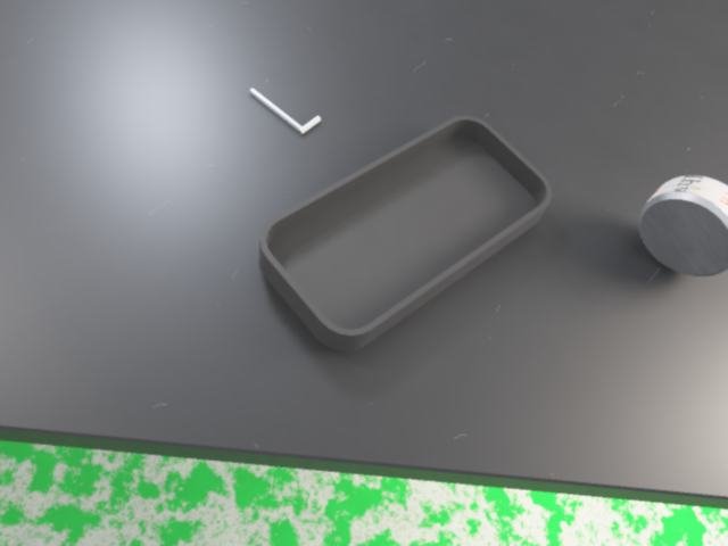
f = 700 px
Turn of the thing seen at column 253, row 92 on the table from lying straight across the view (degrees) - 40 degrees
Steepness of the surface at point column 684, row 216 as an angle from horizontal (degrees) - 90 degrees
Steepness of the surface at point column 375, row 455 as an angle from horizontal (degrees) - 1 degree
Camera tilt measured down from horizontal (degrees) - 57 degrees
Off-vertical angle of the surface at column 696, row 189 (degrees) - 62 degrees
